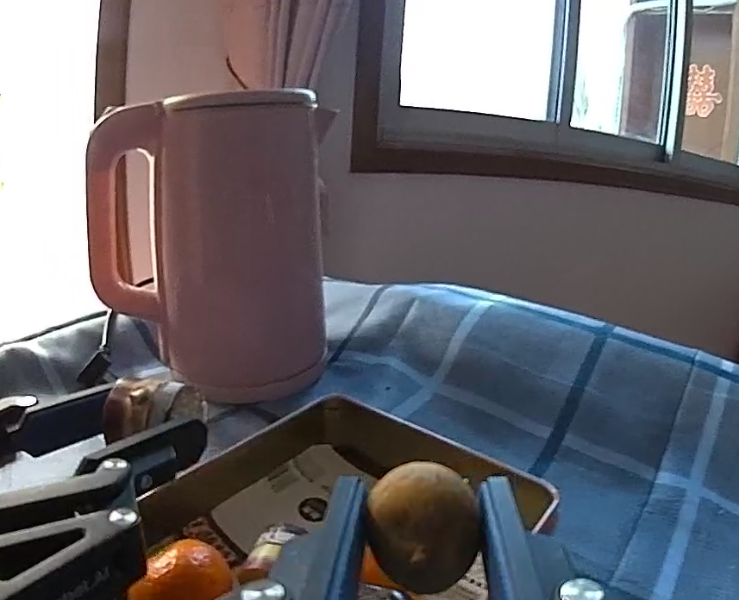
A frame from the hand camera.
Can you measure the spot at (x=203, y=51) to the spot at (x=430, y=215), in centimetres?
65.6 cm
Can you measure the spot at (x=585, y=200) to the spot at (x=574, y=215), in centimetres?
6.1 cm
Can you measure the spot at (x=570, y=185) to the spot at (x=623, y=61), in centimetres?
54.6 cm
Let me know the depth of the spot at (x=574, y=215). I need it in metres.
1.433 m
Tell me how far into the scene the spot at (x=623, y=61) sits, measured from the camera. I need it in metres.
1.470 m
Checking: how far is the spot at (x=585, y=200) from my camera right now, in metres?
1.430 m
